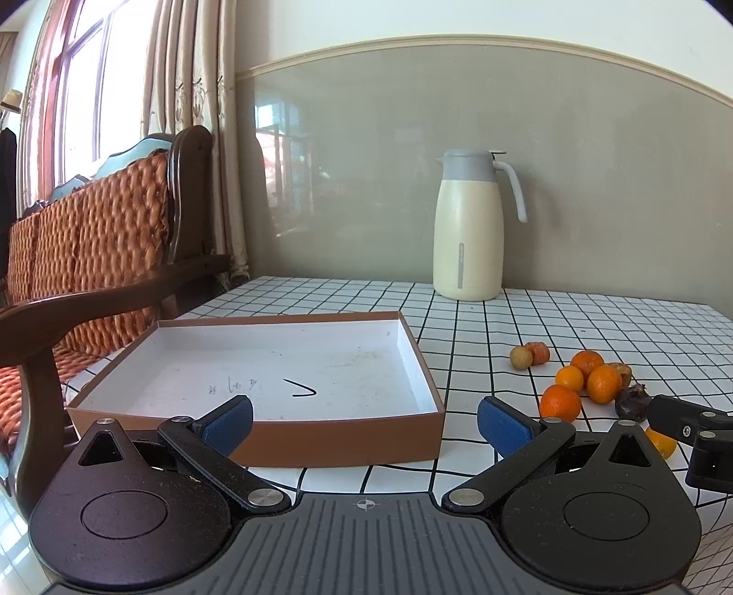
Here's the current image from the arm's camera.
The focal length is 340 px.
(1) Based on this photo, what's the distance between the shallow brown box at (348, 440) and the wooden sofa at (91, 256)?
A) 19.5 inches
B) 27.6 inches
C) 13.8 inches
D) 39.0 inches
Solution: D)
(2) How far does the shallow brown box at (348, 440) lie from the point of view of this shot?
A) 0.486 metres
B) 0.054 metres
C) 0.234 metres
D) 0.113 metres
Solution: C)
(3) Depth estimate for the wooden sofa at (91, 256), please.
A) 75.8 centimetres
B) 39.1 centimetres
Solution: A)
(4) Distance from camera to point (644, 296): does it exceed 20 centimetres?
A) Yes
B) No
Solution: A)
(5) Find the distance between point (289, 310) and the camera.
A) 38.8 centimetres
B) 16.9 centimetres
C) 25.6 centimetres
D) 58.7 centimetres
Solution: D)
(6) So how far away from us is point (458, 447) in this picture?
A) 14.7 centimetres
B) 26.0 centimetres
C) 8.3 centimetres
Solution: B)
